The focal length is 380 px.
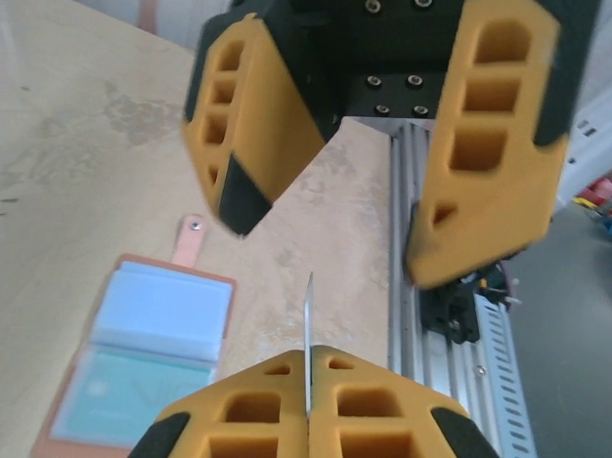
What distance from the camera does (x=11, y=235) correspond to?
0.313m

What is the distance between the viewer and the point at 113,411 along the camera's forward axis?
259mm

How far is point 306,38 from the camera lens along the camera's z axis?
0.136m

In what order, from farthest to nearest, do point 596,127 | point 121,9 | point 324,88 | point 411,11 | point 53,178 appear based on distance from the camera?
point 121,9 → point 53,178 → point 596,127 → point 324,88 → point 411,11

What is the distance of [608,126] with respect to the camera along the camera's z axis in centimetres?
31.5

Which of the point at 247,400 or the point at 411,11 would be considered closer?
the point at 247,400

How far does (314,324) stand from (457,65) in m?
0.310

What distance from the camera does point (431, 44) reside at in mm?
123

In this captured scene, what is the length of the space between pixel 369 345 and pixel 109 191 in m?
0.298

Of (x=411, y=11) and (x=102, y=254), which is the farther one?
(x=102, y=254)

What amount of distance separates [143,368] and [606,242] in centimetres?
77.6

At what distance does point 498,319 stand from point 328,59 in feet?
1.383

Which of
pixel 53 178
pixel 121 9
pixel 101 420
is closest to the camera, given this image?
pixel 101 420

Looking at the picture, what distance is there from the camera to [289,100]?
5.24 inches

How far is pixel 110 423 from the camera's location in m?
0.255

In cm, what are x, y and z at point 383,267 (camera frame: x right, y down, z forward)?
(9.1, 4.4, 44.7)

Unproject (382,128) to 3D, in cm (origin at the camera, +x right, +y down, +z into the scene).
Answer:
(13.3, -17.5, 66.2)

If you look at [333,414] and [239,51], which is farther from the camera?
[239,51]

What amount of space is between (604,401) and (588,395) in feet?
0.074

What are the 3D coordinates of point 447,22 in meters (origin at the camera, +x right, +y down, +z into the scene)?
(0.043, -0.062, 0.114)

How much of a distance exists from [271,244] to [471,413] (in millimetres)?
258

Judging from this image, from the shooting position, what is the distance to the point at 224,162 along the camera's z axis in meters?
0.112

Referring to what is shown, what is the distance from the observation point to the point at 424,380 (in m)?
0.374
